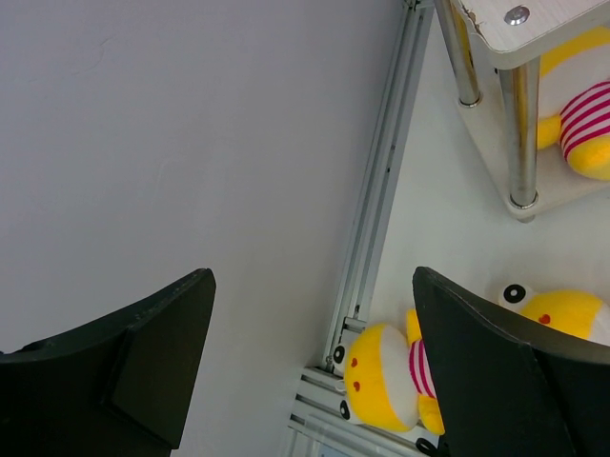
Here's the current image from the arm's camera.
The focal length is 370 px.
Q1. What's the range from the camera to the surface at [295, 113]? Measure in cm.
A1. 49.4 cm.

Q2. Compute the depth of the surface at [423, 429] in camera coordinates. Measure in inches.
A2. 18.3 in.

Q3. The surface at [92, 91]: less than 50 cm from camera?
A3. Yes.

